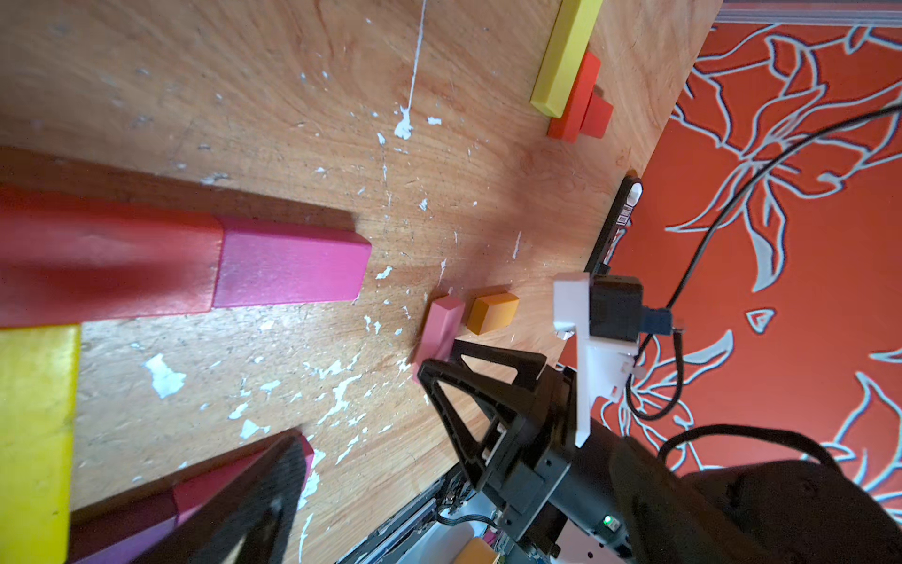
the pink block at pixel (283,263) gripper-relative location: 6.6 cm left, 3.6 cm up, 4.8 cm forward
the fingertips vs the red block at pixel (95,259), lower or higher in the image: lower
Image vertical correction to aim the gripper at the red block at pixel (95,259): up
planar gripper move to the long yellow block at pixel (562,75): 7.2 cm right, 10.3 cm up
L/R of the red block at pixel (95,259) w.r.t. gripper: left
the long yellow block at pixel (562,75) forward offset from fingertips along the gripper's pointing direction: 18.7 cm
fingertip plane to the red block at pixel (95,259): 1.4 cm
